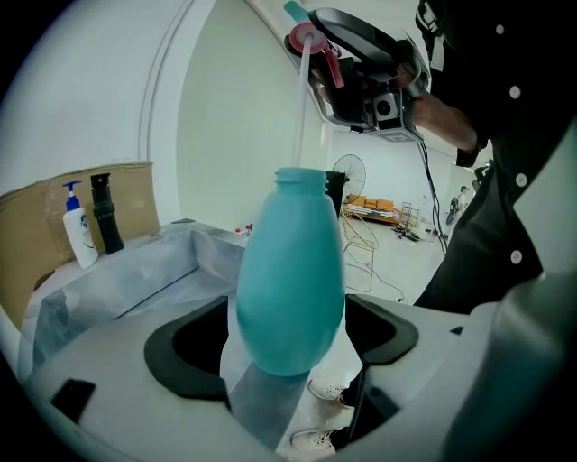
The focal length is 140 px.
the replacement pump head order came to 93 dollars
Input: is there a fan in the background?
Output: yes
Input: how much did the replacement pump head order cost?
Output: 93 dollars
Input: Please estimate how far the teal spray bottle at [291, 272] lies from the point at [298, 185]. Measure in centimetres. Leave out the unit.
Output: 4.7
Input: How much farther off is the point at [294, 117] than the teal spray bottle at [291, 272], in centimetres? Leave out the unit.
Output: 138.6
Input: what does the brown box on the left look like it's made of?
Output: cardboard
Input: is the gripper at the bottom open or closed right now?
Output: partly open, around a bottle
